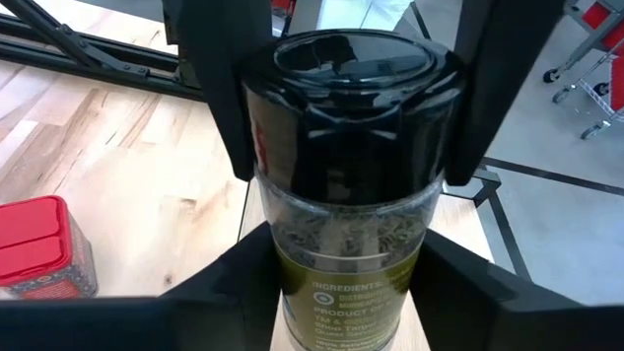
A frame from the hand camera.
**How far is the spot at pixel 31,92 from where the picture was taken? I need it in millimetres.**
414 mm

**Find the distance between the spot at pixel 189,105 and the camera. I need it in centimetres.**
47.2 cm

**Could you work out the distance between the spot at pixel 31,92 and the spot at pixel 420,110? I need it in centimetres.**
53.4 cm

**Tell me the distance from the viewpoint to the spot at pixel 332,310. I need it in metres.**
0.083 m

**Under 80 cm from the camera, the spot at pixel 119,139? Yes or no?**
yes

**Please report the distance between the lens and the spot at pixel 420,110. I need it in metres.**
0.051 m

